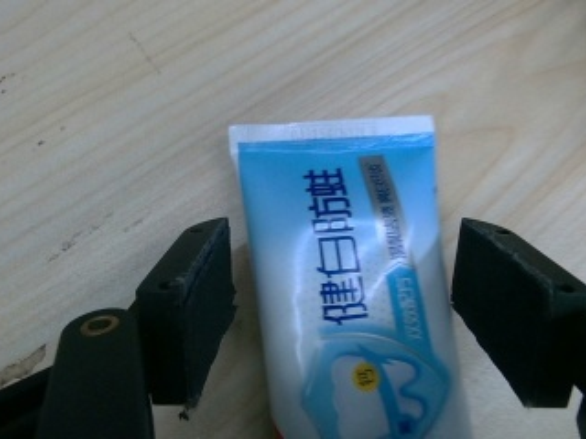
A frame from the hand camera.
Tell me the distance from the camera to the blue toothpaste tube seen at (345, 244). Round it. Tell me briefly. 9 cm.
